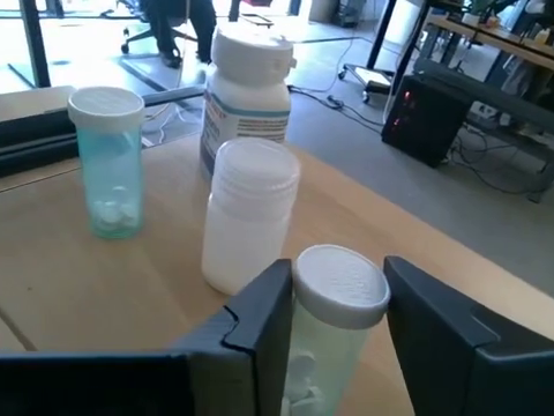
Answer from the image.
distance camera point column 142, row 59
2.97 m
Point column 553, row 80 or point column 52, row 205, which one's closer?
Point column 52, row 205
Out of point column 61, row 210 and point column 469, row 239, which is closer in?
Point column 61, row 210
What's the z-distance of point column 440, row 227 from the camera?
1.97 m
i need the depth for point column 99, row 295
0.15 m
